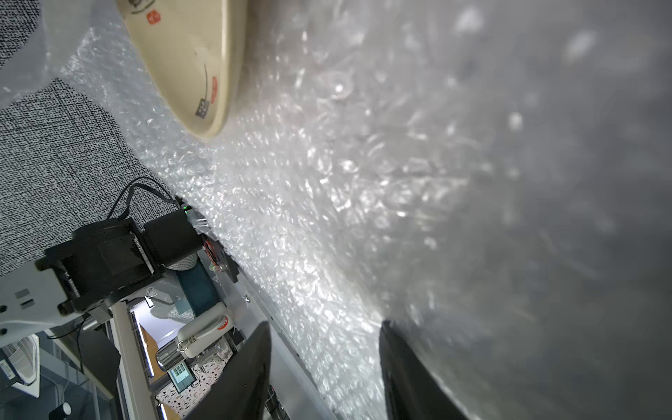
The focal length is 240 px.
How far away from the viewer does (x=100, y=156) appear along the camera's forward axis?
0.478m

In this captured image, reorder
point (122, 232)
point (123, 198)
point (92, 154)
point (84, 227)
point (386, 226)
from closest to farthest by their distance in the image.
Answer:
1. point (386, 226)
2. point (84, 227)
3. point (122, 232)
4. point (92, 154)
5. point (123, 198)

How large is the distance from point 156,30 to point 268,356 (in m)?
0.137

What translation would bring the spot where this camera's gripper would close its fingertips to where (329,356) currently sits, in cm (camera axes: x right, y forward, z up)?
(0.0, 5.8, -4.3)

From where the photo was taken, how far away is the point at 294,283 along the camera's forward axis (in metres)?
0.145

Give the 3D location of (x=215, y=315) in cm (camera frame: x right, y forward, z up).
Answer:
(-30.9, 64.8, -28.9)

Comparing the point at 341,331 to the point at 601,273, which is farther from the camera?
the point at 341,331

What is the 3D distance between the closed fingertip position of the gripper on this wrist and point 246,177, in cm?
8.5

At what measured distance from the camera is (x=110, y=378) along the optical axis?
2.553 feet

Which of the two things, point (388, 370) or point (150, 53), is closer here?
point (388, 370)

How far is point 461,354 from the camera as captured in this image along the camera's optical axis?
6.9cm

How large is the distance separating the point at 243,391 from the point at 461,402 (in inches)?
2.72

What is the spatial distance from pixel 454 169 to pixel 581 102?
0.020m

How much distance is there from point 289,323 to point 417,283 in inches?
6.07

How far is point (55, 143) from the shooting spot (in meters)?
0.429

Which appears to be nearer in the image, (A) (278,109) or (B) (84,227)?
(A) (278,109)

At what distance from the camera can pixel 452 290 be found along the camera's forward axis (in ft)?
0.204

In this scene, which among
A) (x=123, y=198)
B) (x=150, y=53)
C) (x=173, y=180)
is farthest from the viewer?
(x=123, y=198)

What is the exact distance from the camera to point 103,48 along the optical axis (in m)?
0.152

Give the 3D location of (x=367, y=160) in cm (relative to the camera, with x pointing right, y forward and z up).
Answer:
(1.1, 6.3, 1.1)

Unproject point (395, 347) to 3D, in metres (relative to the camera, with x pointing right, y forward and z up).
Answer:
(0.023, 0.079, -0.045)

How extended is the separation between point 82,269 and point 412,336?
0.342 metres

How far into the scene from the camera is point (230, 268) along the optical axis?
302 millimetres

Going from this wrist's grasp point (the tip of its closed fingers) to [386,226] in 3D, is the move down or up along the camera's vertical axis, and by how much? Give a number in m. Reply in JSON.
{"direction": "up", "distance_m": 0.044}

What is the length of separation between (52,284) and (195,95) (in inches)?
11.20

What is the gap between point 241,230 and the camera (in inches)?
6.72

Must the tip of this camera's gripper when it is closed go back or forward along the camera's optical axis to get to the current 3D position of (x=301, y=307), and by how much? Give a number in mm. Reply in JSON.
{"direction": "forward", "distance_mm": 59}
